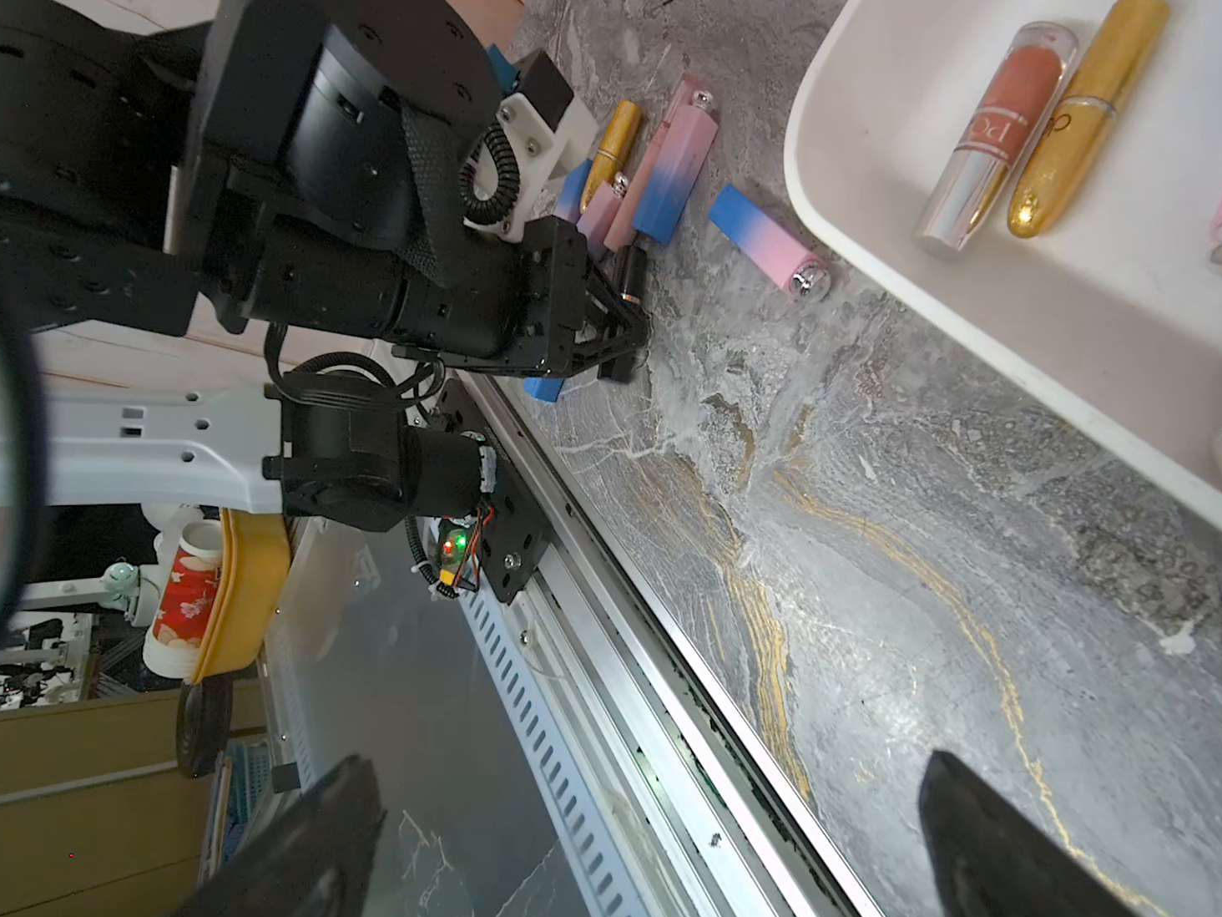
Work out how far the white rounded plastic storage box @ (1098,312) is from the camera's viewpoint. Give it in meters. Around 0.197 meters
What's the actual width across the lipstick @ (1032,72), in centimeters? Around 2.2 centimeters
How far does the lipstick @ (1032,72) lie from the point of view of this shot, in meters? Around 0.204 meters
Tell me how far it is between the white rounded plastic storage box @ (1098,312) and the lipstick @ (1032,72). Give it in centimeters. Around 8.6 centimeters
